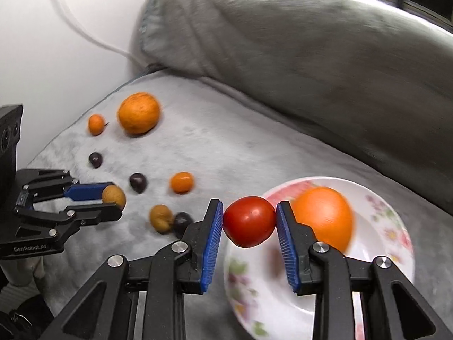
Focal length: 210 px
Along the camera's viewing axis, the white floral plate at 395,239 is 6.4 inches out.
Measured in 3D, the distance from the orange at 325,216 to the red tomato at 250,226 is 2.6 inches.
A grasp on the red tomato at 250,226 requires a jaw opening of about 1.3 inches.
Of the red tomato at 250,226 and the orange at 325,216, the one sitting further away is the orange.
